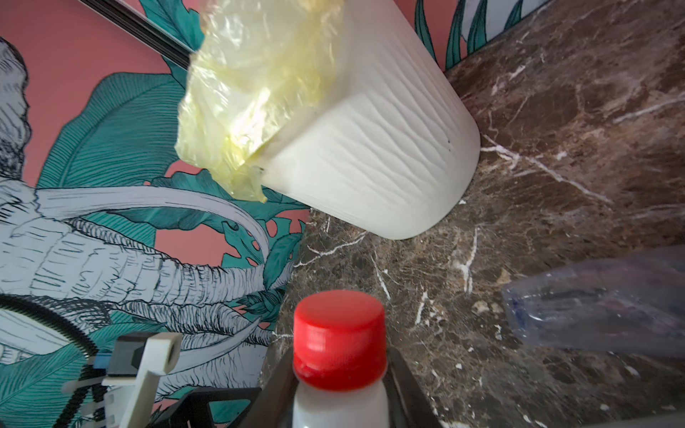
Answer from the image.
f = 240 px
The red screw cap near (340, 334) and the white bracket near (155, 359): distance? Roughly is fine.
~0.24 m
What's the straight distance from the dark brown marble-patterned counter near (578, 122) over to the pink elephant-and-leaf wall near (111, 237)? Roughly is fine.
~0.76 m
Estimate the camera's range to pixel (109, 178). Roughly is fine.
~0.50 m
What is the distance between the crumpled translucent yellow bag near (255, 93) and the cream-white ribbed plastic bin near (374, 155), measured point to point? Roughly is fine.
~0.12 m
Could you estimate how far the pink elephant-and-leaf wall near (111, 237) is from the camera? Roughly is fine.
~0.49 m
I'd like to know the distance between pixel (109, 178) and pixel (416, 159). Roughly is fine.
~0.62 m
